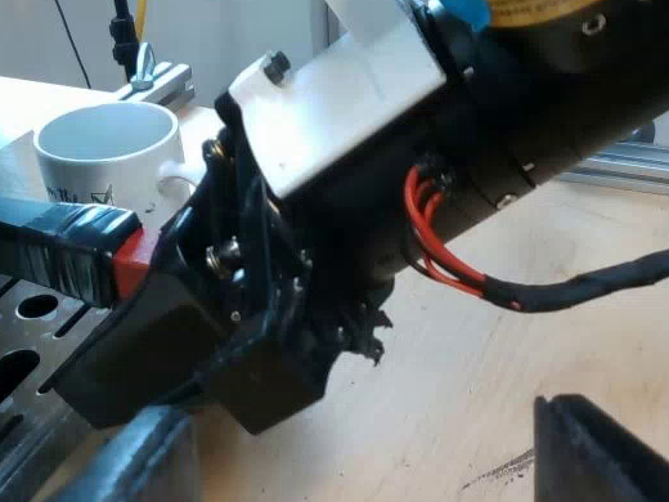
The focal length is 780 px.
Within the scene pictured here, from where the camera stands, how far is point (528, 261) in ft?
1.611

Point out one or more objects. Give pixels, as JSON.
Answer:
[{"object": "white mug", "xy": [108, 153]}]

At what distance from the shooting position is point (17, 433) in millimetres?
307

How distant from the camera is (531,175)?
20.4 cm

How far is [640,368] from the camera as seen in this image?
40.7cm

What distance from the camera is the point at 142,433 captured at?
104 millimetres

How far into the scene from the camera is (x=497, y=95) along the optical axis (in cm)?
19.3

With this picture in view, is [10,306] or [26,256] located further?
[10,306]

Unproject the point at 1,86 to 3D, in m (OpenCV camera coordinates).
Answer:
(-0.312, -0.154, 0.752)

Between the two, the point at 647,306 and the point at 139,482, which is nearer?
the point at 139,482

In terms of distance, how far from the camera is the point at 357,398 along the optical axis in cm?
39.6

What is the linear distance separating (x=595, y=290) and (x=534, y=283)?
0.298 m

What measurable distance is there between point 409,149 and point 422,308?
0.871 feet

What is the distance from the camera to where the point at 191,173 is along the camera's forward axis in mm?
434

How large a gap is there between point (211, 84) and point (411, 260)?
1.216m

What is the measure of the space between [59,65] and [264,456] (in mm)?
1199

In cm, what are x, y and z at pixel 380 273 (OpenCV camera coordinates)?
(1.3, 0.6, 21.8)

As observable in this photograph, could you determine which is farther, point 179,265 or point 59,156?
point 59,156
